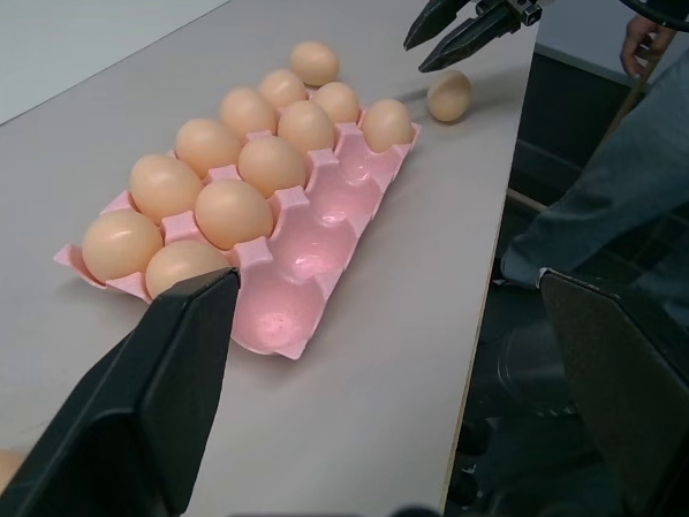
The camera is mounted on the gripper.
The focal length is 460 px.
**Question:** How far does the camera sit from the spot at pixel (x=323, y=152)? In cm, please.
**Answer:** 29.7 centimeters.

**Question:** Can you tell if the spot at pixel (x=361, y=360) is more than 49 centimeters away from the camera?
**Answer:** Nope.

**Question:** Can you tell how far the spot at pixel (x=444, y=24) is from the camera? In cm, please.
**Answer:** 38.7 centimeters.

